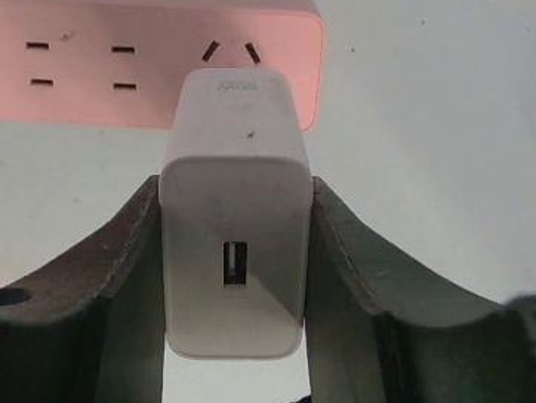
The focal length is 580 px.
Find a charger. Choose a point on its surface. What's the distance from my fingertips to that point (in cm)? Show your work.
Where the fingertips would meet: pixel (238, 192), depth ≈ 14.9 cm
Charger: pixel (234, 188), depth ≈ 11.5 cm
Ahead = object depth - fingertip depth = 11.5 - 14.9 = -3.4 cm
Right of the fingertips ≈ -0.1 cm
Down from the fingertips ≈ -0.5 cm
Total distance = sqrt(ahead^2 + right^2 + down^2) = sqrt((-3.4)^2 + (-0.1)^2 + (-0.5)^2) = 3.4 cm
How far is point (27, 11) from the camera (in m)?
0.184
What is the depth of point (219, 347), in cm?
12.7
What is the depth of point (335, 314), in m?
0.094
